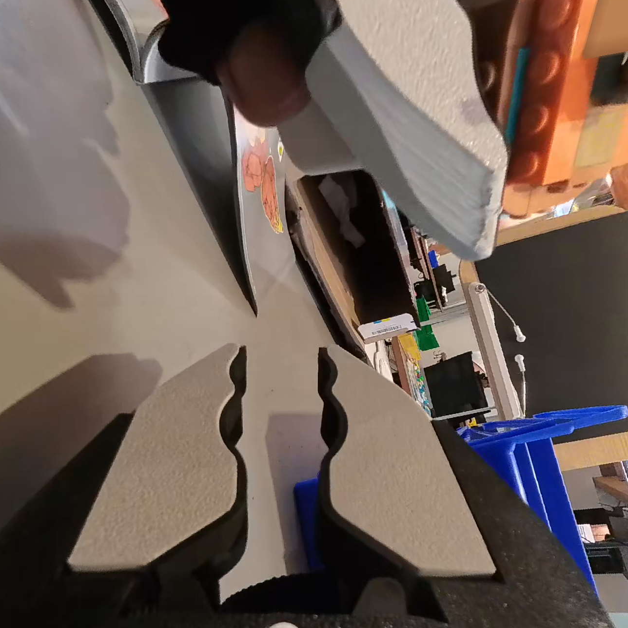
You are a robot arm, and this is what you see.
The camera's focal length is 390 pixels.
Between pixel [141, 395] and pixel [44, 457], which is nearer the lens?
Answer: Pixel [44, 457]
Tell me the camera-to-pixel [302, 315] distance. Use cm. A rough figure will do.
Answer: Around 36 cm
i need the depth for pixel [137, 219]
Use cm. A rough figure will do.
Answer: Around 19 cm
